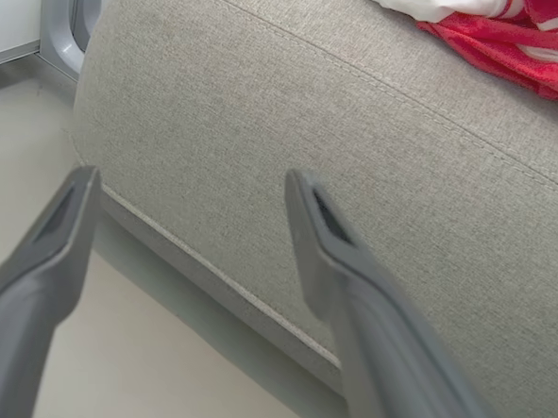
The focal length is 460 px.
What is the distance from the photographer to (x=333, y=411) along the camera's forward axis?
0.511 meters

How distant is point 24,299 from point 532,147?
314mm

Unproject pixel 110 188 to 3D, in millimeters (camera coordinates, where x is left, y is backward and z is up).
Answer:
(159, -422, 19)

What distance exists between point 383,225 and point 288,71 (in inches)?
4.72

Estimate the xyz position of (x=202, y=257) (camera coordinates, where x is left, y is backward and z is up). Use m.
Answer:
(0.068, -0.417, -0.043)

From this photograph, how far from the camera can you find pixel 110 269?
0.499 meters

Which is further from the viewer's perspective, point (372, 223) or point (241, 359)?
point (241, 359)

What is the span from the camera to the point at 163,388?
1.462 ft

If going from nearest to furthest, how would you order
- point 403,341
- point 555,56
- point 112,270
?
point 403,341 → point 555,56 → point 112,270

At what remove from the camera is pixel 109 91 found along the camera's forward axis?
1.199 ft

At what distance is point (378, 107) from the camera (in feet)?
1.016

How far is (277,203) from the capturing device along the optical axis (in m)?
0.348

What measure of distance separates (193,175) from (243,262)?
86mm

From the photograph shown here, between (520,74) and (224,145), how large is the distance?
19.6 cm

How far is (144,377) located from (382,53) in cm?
35.5

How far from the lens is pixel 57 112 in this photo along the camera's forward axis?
2.018 feet

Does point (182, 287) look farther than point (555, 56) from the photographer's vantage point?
Yes

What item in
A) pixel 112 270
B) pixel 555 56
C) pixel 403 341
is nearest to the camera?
pixel 403 341

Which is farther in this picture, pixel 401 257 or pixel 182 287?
pixel 182 287

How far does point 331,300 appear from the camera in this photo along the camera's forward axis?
0.283ft

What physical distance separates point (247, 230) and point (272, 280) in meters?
0.048

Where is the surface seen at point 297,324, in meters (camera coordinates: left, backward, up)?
(-0.014, -0.407, -0.095)

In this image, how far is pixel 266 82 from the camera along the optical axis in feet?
1.038
